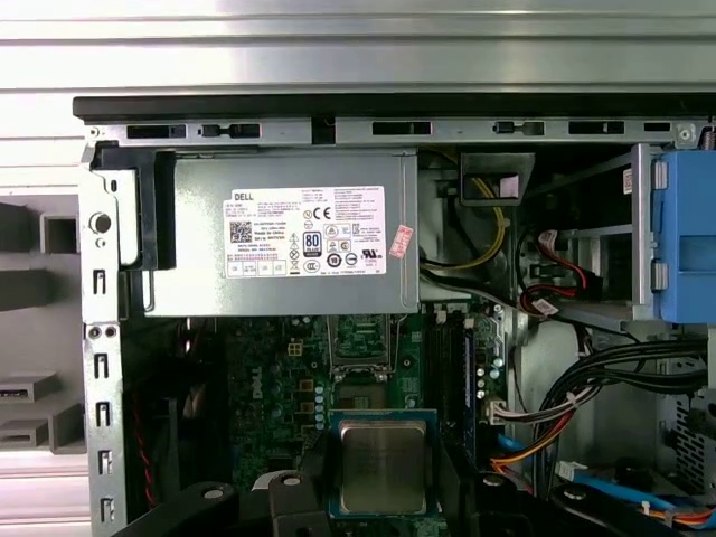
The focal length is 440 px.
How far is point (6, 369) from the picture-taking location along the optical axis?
0.361 meters

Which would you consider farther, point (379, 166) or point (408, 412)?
point (379, 166)

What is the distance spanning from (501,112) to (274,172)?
109mm

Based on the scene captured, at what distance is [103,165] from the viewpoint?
0.651 ft

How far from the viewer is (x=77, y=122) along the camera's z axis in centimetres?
36.3

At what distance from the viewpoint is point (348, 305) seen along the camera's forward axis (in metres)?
0.215

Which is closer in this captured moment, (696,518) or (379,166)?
(379,166)

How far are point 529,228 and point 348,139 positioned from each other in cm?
21.4

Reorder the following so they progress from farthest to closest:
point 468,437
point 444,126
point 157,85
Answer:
point 157,85
point 468,437
point 444,126

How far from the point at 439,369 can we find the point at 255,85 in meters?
0.278

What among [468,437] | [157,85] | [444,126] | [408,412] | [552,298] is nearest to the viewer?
[408,412]

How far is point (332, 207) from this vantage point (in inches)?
8.39

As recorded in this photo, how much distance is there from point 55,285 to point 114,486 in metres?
0.229

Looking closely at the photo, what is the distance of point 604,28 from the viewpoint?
1.216 feet

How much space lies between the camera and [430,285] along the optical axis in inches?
14.47

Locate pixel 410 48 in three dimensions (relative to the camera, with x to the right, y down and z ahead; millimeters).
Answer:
(43, -189, 368)

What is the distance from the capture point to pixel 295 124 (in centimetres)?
20.1

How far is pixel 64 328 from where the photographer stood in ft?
1.186

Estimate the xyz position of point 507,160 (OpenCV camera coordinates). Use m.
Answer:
(0.073, -0.055, 0.215)

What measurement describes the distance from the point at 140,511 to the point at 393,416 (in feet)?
0.472

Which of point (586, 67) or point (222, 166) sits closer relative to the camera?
point (222, 166)

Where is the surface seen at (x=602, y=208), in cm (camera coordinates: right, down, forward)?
(14.0, -3.7, 25.1)

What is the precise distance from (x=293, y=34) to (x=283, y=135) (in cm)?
21.4
